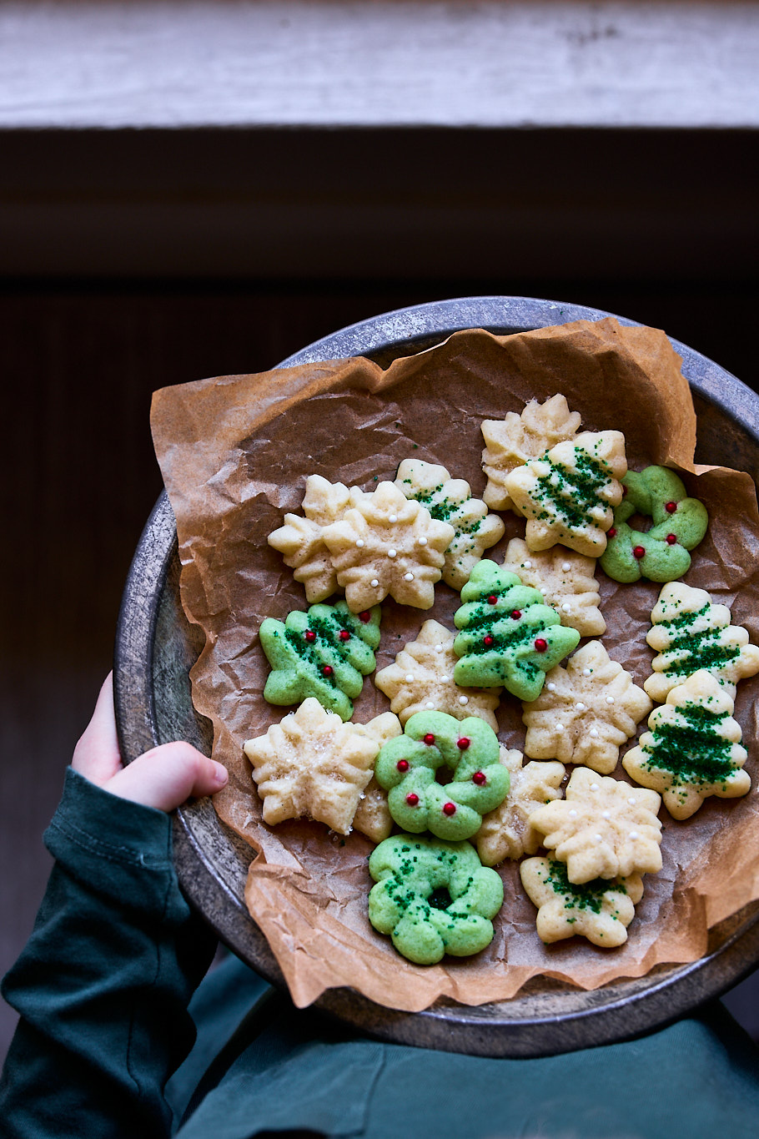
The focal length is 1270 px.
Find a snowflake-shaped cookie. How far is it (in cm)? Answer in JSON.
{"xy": [312, 767], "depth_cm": 37.7}
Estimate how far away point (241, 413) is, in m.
0.383
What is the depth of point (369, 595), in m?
0.395
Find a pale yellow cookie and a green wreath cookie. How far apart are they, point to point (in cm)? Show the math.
Pale yellow cookie: at (691, 748), depth ~ 38.5 cm
Green wreath cookie: at (424, 764), depth ~ 38.4 cm
Difference across the image ~ 8.1 cm
Depth difference = 38.5 - 38.4 = 0.1 cm
Total distance = sqrt(difference across the image**2 + depth difference**2) = sqrt(8.1**2 + 0.1**2) = 8.1 cm
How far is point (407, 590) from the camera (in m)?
0.396
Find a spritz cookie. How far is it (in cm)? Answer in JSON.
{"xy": [585, 711], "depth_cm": 39.3}
